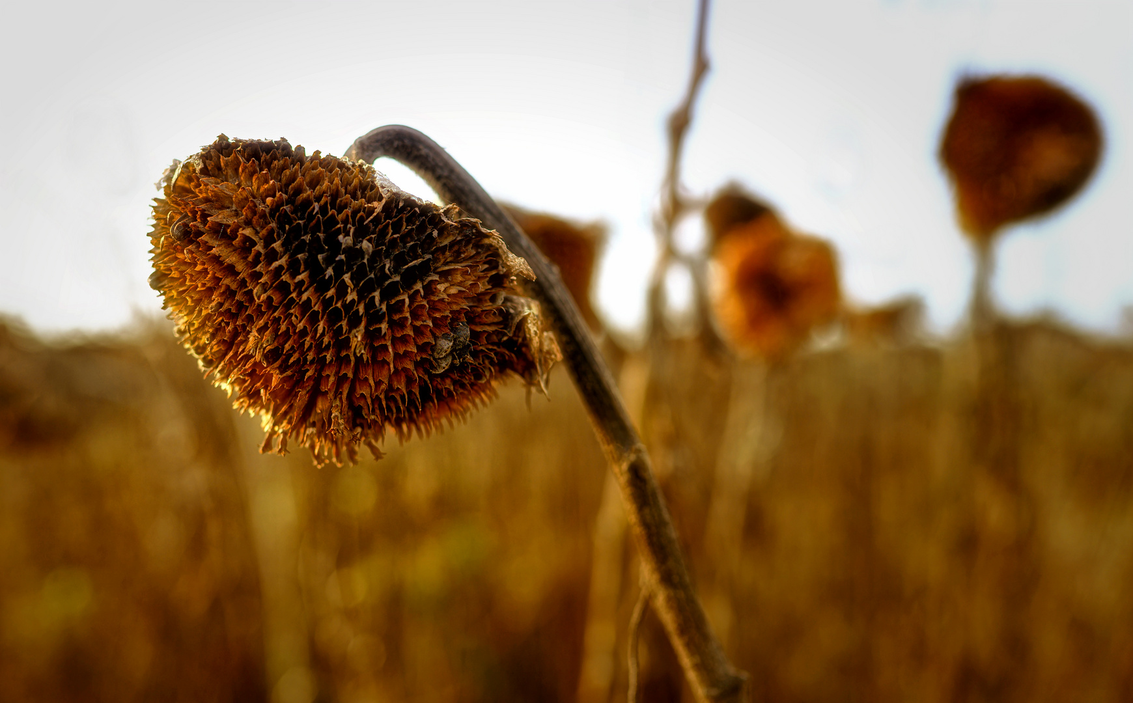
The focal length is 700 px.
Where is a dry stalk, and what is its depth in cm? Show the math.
Pixel: (600, 410)
Edge pixels: (413, 129), (740, 700)
Apparent size = √((740 - 413)² + (700 - 129)²) = 658 px
Actual size ≈ 20.0 cm
Distance from the camera = focal length · actual size / apparent size = 700 · 20.0 / 658 = 21.3 cm
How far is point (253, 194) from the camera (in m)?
0.204
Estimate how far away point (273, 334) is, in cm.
20.9
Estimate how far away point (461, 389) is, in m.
0.228
